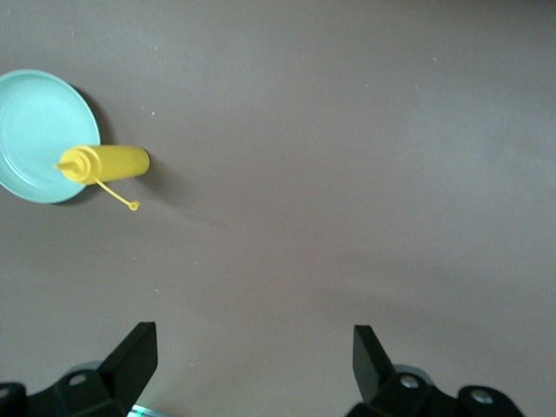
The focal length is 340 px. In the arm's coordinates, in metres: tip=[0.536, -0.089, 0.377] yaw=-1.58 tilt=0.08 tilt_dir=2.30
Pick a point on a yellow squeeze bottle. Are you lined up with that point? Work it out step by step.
Yellow squeeze bottle: at (88, 165)
Spot straight below the gripper: (285, 207)
Offset right in the image ≈ -0.226 m
Offset up in the image ≈ 0.074 m
Image right, in the arm's axes = (cos(yaw), sin(yaw)) = (cos(-1.58), sin(-1.58)) = (-0.009, -1.000)
Image up, in the arm's axes = (-sin(yaw), cos(yaw)) = (1.000, -0.009)
Move = offset right × image right + offset up × image up = -0.226 × (-0.009, -1.000) + 0.074 × (1.000, -0.009) = (0.076, 0.225) m
Target = tip + move = (0.536, -0.089) + (0.076, 0.225) = (0.612, 0.136) m
Distance to move = √(0.076² + 0.225²) = 0.237 m
Lined up (within 0.02 m)? 0.237 ≥ 0.02, so no
